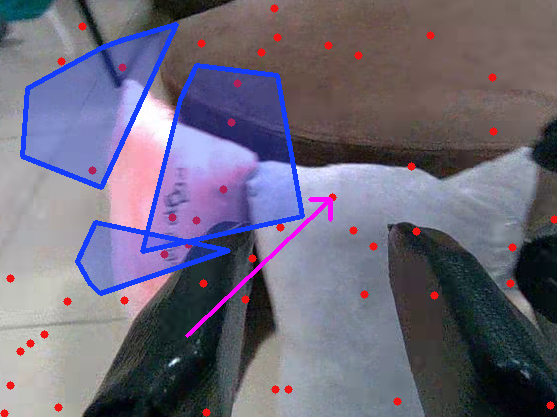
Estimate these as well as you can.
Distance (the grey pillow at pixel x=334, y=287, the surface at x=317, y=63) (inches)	9
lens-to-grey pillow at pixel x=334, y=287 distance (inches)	14
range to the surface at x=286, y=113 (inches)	15
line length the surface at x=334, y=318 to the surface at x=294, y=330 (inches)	2
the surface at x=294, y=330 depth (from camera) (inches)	15
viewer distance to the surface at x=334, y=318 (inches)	14
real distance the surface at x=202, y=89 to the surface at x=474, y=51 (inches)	11
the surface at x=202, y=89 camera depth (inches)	17
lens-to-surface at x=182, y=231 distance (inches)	16
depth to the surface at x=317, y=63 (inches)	15
